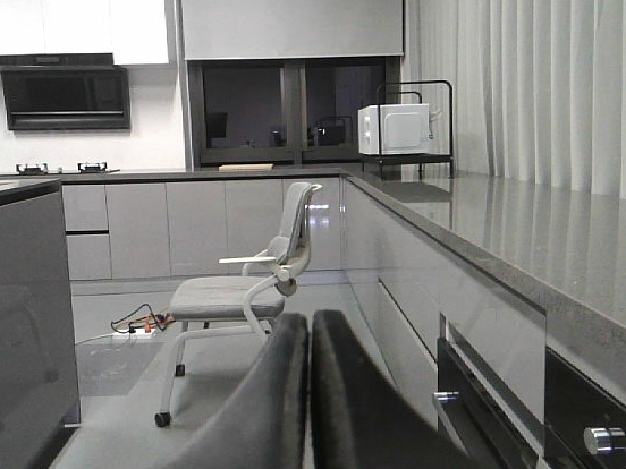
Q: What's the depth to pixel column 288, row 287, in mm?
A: ~2106 millimetres.
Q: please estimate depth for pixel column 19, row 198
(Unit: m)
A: ~1.679 metres.
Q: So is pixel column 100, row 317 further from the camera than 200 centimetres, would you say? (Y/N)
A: Y.
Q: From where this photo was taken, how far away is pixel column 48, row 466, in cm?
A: ~183.1 centimetres.
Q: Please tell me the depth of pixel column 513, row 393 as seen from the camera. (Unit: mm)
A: ~954 millimetres.
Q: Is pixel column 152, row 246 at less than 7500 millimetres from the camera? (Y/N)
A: Y.
